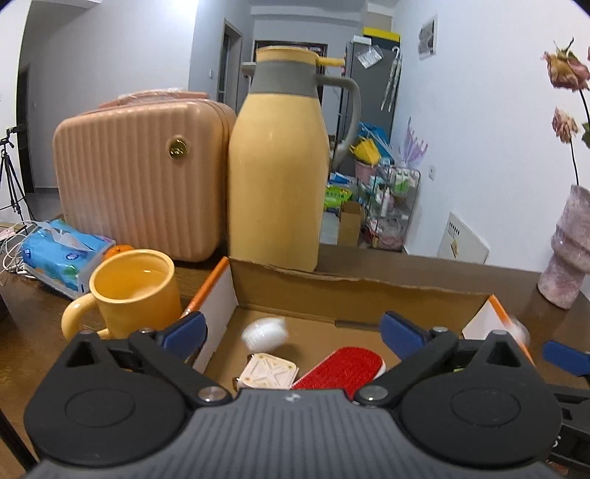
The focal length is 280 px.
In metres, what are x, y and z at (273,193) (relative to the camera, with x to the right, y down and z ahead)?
(-0.025, -0.064, 0.333)

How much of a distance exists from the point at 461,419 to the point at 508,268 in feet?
2.055

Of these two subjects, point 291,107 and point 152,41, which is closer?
point 291,107

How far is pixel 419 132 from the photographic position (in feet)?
5.960

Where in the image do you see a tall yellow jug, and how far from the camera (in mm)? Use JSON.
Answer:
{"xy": [278, 165], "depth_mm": 317}

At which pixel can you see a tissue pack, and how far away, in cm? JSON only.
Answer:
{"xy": [62, 254], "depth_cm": 27.1}

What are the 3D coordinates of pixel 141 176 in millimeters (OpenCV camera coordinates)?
(-206, -93, 323)

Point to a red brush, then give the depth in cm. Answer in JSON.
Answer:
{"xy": [340, 366], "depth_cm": 21.5}

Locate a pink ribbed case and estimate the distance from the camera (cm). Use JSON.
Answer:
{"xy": [140, 172], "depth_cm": 32.0}

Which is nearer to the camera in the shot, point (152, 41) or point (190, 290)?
point (190, 290)

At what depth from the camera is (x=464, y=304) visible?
11.23 inches

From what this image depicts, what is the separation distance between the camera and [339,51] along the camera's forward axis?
11.634 feet

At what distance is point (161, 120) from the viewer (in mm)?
287

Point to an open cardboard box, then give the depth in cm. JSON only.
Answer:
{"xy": [353, 290], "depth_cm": 29.8}

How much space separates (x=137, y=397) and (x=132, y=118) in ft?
1.155

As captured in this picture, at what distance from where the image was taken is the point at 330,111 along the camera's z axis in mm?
3799

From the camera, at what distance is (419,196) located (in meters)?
1.791

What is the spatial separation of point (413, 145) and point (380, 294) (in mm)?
2023

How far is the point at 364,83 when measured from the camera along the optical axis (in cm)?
237.4

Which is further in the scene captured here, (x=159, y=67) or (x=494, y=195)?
(x=159, y=67)

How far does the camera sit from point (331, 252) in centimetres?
47.4

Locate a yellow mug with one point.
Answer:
(133,290)

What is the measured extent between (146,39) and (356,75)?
7.079 ft
